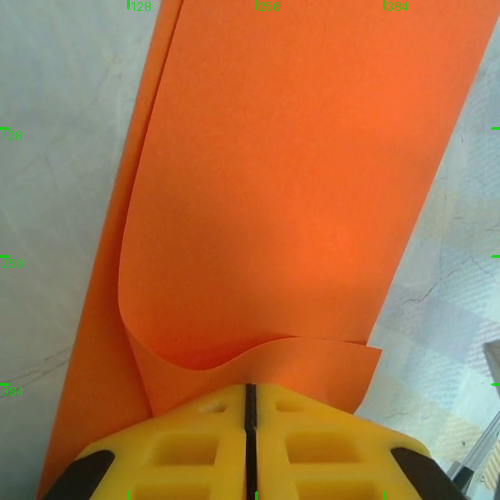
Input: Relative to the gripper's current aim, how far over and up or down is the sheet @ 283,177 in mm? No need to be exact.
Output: 7 mm to the right, 50 mm up
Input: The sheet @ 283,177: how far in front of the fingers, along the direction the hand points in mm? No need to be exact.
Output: 10 mm
